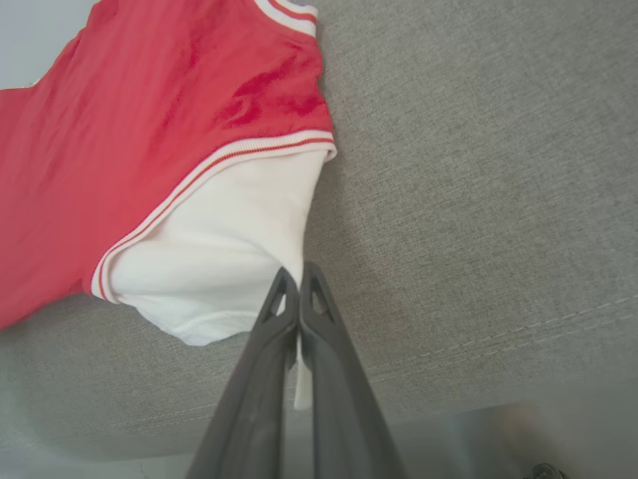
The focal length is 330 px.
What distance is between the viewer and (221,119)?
7.15 inches

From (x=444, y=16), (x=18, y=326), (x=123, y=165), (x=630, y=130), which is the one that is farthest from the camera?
(x=18, y=326)

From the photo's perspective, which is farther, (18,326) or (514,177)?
(18,326)

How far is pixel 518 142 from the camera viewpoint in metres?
0.14

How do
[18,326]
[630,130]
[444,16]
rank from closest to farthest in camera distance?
1. [630,130]
2. [444,16]
3. [18,326]

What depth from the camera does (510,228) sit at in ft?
0.45

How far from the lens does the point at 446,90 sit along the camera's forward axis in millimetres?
155

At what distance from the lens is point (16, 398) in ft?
0.77

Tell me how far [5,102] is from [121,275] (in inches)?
10.47

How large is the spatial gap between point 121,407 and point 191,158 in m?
0.17

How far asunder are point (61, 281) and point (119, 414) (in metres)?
0.10

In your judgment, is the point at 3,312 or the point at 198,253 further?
the point at 3,312

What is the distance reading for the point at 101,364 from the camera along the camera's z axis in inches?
8.04

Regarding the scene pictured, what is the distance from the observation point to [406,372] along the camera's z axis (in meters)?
0.15

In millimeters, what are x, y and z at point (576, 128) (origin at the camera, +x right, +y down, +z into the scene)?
(102, -44, 132)

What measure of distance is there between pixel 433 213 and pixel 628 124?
7.7 cm

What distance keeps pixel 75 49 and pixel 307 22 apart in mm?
208

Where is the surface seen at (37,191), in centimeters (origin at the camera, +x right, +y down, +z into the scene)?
(-21.9, -3.8, 24.4)

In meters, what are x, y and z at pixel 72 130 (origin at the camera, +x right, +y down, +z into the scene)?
(-0.185, -0.082, 0.238)

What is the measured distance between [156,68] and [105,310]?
16.0cm

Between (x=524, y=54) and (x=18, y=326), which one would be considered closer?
(x=524, y=54)

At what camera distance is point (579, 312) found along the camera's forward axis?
12.6 centimetres

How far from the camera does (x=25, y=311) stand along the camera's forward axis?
215 millimetres
